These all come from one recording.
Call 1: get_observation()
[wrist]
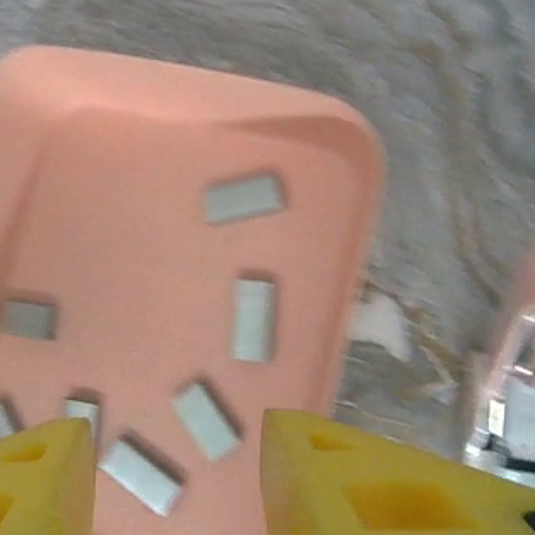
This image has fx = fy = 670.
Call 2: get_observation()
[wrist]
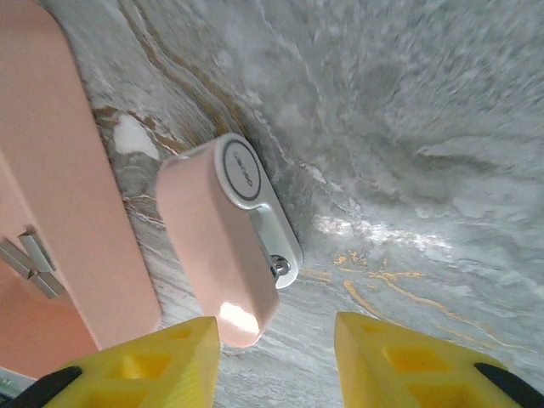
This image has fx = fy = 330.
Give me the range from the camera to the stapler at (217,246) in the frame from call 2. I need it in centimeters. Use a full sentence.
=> From the lens, the stapler at (217,246) in the frame from call 2 is about 9.7 cm away.
